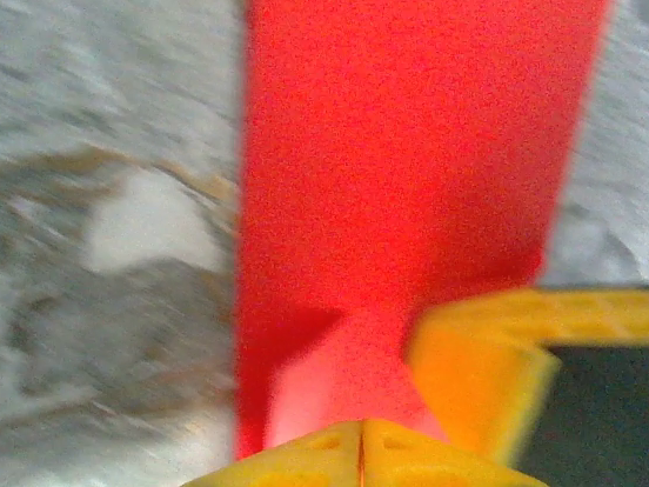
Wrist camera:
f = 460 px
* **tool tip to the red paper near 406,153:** 0.062m
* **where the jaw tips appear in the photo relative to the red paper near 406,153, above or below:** below
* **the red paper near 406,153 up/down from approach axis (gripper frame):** up 0.051m
